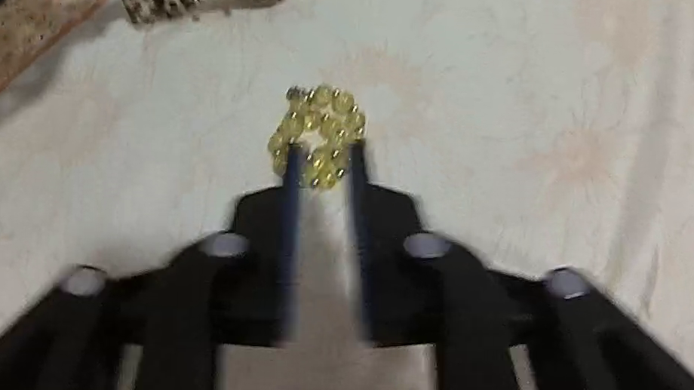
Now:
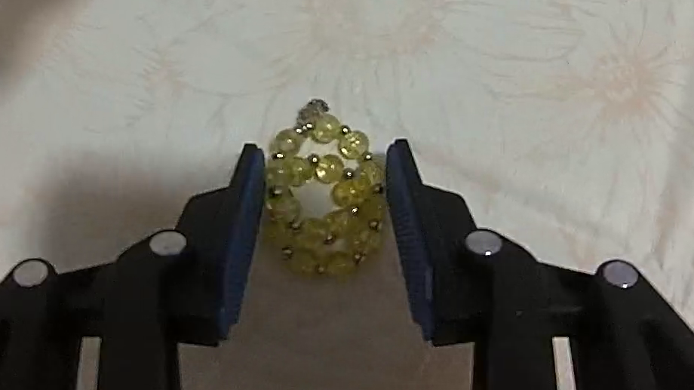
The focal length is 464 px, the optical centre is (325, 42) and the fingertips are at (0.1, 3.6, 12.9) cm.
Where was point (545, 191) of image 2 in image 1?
[507, 248]
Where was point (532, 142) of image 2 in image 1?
[495, 209]
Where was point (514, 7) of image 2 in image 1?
[486, 96]
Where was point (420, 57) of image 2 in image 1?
[405, 142]
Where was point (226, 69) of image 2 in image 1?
[249, 154]
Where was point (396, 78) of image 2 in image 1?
[385, 159]
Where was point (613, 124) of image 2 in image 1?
[568, 189]
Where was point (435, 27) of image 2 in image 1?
[418, 116]
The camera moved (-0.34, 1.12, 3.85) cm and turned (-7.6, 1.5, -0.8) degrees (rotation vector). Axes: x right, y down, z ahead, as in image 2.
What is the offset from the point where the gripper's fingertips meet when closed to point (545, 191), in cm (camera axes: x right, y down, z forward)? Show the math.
In image 1: (507, 248)
Lens distortion: noticeable, but triangulation still works here
With the camera's turn undone = (507, 248) rotated by (7.6, -1.5, 0.8) degrees = (483, 179)
Disparity in x = 483 - 545 = -62 px
Pixels from centre = 483 - 325 = 158 px
Depth = (focal length · move right - pixels from centre · move ahead) / disparity = (464 · (-0.34) - 158 · 3.85) / (-62) = (-157.76 - 608.3) / (-62) = -766.06 / (-62) = 12.4 cm
Right of the camera ≈ 6.6 cm
Down from the camera ≈ 4.5 cm
From the fingertips = (right, down, depth) - fingertips = (6.6, 4.5, 12.4) - (0.1, 3.6, 12.9) = (6.5, 0.9, -0.5) cm
Between the fingers? no
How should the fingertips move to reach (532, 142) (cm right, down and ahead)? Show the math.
In image 1: (495, 209)
Lens distortion: noticeable, but triangulation still works here
With the camera's turn undone = (495, 209) rotated by (7.6, -1.5, 0.8) degrees = (473, 143)
Disparity in x = 473 - 532 = -59 px
Pixels from centre = 473 - 325 = 148 px
Depth = (focal length · move right - pixels from centre · move ahead) / disparity = (464 · (-0.34) - 148 · 3.85) / (-59) = (-157.76 - 569.8) / (-59) = -727.56 / (-59) = 12.3 cm
Right of the camera ≈ 6.0 cm
Down from the camera ≈ 2.9 cm
From the fingertips = (right, down, depth) - fingertips = (6.0, 2.9, 12.3) - (0.1, 3.6, 12.9) = (5.9, -0.7, -0.6) cm
Between the fingers? no
